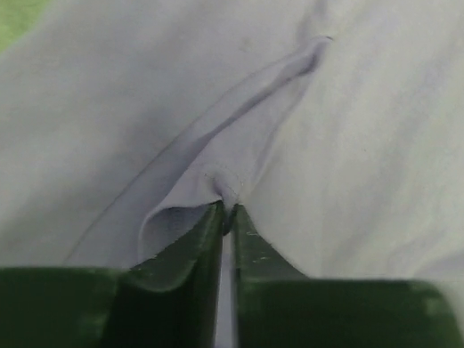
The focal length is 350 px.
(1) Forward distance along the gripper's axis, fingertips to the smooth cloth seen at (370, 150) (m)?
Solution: 0.053 metres ahead.
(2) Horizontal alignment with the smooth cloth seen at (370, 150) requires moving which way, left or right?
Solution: That's right.
